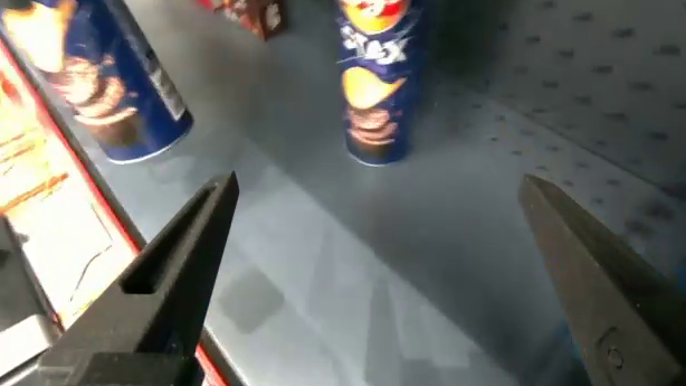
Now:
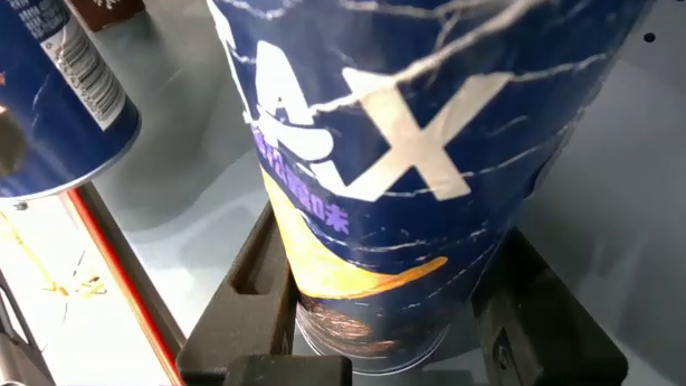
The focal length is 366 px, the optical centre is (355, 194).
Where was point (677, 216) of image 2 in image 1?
[457, 212]
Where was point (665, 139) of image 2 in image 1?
[460, 168]
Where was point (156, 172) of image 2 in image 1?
[156, 195]
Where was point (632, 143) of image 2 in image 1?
[442, 171]
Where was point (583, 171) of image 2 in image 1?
[411, 188]
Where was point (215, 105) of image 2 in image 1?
[192, 153]
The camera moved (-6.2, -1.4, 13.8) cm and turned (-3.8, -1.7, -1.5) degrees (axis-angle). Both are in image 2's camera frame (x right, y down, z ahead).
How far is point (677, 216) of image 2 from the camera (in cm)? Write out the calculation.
Match in image 1: (457, 212)
Lens distortion: small
With the camera's turn undone = (457, 212) rotated by (3.8, 1.7, 1.5) degrees = (468, 191)
Disparity in x = 468 - 677 = -209 px
Pixels from centre = 468 - 355 = 113 px
Depth = (focal length × move right - pixels from centre × move ahead) / disparity = (366 × (-6.2) - 113 × 13.8) / (-209) = (-2269.2 - 1559.4) / (-209) = -3828.6 / (-209) = 18.3 cm
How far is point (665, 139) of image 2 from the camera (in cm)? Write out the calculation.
Match in image 1: (460, 168)
Lens distortion: small
With the camera's turn undone = (460, 168) rotated by (3.8, 1.7, 1.5) degrees = (474, 146)
Disparity in x = 474 - 665 = -191 px
Pixels from centre = 474 - 355 = 119 px
Depth = (focal length × move right - pixels from centre × move ahead) / disparity = (366 × (-6.2) - 119 × 13.8) / (-191) = (-2269.2 - 1642.2) / (-191) = -3911.4 / (-191) = 20.5 cm
